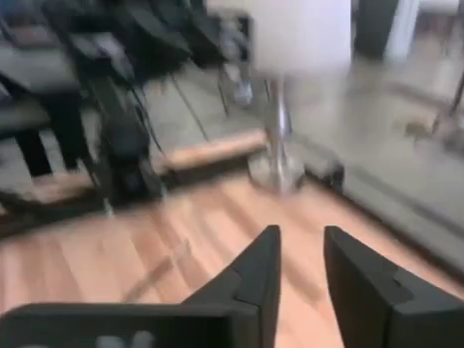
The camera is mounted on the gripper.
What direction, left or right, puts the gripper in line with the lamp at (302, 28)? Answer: To reach the lamp at (302, 28), the hand has to go right.
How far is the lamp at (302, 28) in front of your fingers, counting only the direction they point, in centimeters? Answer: The along-axis distance from the fingertips to the lamp at (302, 28) works out to 42 centimeters.
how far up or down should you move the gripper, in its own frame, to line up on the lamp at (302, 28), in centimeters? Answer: The up/down offset of the lamp at (302, 28) from the tool axis, in the gripper's frame, is 10 centimeters up.
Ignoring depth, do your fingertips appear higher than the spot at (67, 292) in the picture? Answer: Yes.
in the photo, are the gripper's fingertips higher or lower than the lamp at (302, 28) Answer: The gripper's fingertips are lower in the photo.
